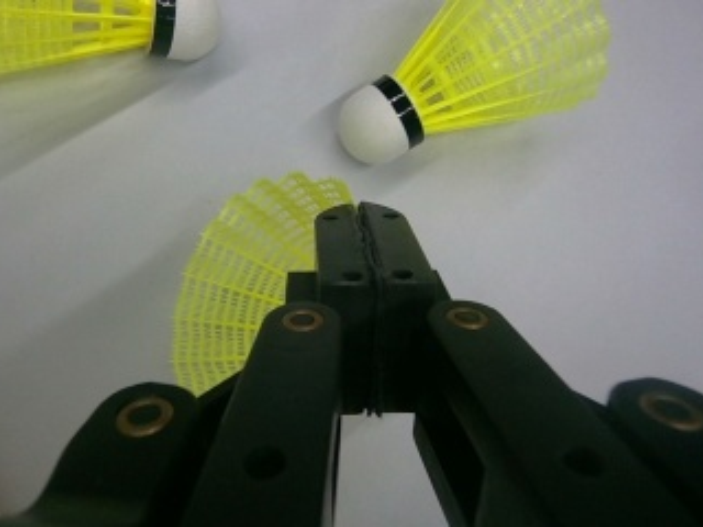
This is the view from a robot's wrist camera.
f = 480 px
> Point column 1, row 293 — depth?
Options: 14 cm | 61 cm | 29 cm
14 cm
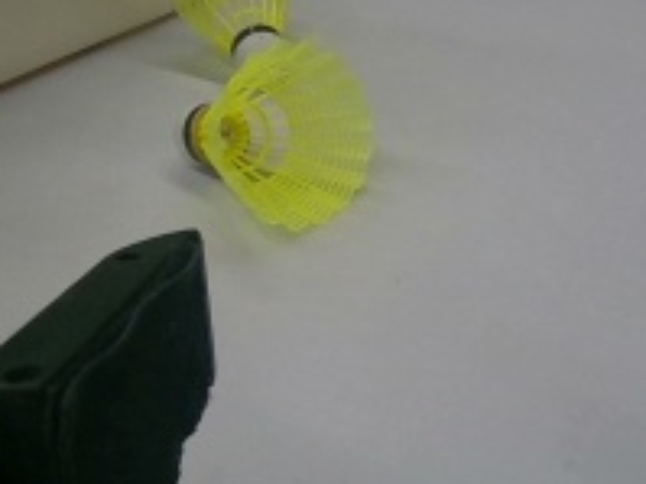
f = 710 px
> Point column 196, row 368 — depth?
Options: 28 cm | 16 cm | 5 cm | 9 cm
9 cm
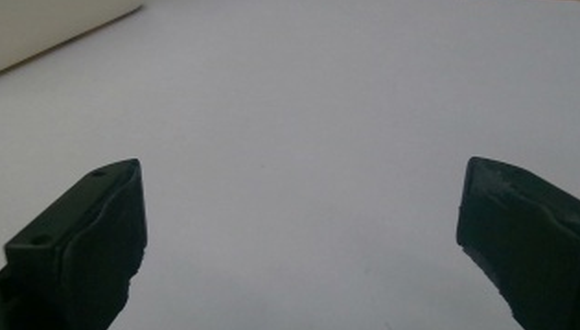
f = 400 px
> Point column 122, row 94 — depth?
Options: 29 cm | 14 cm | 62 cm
29 cm
